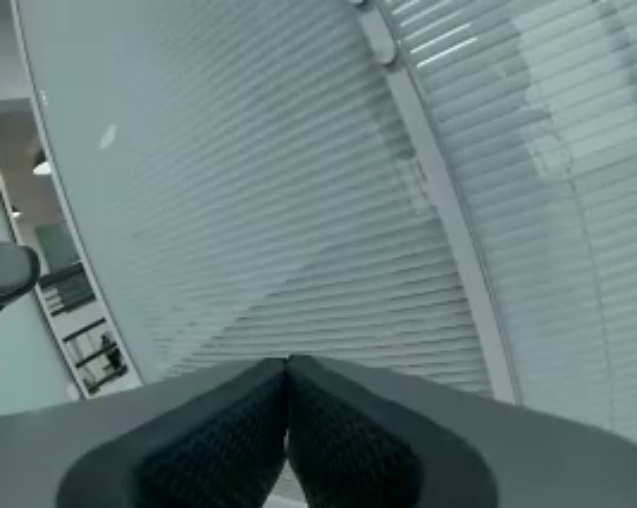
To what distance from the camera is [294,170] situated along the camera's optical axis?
0.608 meters

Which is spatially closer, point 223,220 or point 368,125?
point 368,125

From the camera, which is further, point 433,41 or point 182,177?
point 182,177

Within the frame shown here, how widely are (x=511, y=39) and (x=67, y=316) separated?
7.476 feet

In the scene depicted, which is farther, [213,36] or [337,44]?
[213,36]

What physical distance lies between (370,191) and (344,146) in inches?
3.28

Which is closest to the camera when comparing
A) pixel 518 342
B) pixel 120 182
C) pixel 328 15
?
pixel 328 15

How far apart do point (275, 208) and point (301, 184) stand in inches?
3.01

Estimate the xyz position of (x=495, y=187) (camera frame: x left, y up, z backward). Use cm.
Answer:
(-24.8, 8.6, -47.4)

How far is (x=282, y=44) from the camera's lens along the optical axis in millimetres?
523

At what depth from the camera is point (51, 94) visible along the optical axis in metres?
0.887

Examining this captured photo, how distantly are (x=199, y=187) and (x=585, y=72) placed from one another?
701mm

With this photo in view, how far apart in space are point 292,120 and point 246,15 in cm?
20.9

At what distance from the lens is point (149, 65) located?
0.665 metres

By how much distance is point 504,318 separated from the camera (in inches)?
21.25

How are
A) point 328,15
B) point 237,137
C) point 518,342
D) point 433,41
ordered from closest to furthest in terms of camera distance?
point 433,41, point 328,15, point 518,342, point 237,137

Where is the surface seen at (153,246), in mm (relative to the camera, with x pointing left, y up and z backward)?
(417, 8, -868)

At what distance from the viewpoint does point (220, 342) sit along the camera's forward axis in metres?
0.883

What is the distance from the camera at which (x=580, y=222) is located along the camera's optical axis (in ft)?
1.441

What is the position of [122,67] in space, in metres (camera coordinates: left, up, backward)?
(0.467, 0.428, -0.706)

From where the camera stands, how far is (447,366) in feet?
2.055

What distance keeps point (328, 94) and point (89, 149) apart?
0.744m

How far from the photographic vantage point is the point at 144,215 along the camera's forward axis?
0.845 meters
